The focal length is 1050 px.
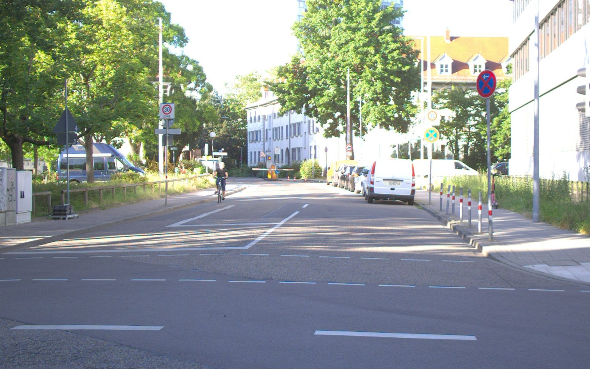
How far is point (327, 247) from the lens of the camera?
2053 centimetres

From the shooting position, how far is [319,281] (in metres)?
14.5

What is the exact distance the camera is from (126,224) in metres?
29.6

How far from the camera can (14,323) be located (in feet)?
35.1

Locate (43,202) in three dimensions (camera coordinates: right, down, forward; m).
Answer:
(-7.09, 0.61, 29.95)

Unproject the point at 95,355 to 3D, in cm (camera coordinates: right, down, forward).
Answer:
(-164, 143, 873)

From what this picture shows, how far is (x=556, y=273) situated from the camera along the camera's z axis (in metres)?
16.4

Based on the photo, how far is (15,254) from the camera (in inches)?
783

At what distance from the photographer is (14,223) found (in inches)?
1034

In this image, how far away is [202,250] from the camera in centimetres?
1963

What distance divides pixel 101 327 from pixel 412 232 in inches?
625

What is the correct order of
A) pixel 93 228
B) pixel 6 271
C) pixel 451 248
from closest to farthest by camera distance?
pixel 6 271, pixel 451 248, pixel 93 228

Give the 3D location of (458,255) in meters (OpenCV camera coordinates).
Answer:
(3.07, 1.38, 19.51)

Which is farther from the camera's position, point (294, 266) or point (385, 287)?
point (294, 266)

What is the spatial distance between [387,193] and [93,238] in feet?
63.1

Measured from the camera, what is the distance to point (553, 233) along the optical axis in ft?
76.3

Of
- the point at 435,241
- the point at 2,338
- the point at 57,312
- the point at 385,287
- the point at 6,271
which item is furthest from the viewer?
the point at 435,241

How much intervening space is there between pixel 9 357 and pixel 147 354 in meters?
1.13

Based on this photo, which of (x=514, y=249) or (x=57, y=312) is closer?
(x=57, y=312)

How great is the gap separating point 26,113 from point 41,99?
4.09 feet

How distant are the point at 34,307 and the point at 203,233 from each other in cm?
1280

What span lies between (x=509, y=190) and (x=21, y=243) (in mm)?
20965

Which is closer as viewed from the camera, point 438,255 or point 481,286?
point 481,286
